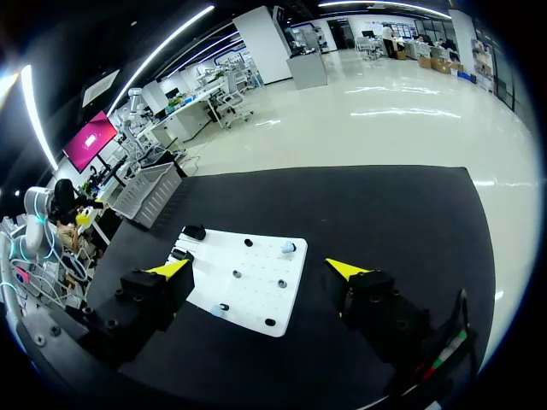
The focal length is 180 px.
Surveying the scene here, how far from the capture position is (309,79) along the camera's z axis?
9.705 ft

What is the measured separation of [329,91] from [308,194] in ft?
10.491

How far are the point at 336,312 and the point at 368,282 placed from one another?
0.588 ft

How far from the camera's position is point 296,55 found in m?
2.824

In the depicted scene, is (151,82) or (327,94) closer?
(327,94)

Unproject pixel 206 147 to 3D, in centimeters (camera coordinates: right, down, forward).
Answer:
(-93.6, -86.1, 278.0)

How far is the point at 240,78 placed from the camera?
3.965 meters

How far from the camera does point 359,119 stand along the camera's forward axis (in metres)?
1.778

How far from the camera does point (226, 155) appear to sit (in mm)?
2294

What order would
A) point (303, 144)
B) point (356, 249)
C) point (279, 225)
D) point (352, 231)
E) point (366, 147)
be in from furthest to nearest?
point (303, 144) > point (366, 147) > point (279, 225) > point (352, 231) > point (356, 249)

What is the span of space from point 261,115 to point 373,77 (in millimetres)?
2627

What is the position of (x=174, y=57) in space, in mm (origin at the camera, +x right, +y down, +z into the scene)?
(-2721, -4367, 3739)

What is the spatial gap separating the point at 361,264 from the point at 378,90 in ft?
10.585

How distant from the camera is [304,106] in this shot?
2497 millimetres

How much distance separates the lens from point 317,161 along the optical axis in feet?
5.144

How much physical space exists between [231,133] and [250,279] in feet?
9.229

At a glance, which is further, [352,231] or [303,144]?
[303,144]

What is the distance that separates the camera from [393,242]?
8.62 inches

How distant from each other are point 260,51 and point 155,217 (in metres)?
4.868

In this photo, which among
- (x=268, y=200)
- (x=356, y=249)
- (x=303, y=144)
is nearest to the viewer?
(x=356, y=249)

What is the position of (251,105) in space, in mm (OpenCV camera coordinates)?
(-251, -2002, 3465)

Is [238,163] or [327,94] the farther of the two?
[327,94]

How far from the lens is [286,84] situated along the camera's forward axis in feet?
12.790
